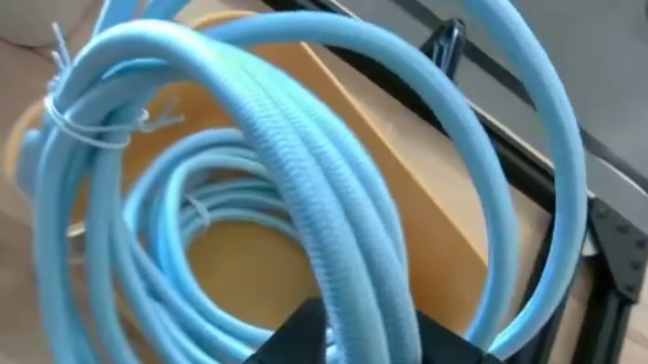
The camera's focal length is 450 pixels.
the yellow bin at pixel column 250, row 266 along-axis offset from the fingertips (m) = 0.144
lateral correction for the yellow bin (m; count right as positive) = -0.052
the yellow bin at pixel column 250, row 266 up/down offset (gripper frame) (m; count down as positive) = 0.046
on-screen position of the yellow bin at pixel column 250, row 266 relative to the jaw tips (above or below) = above
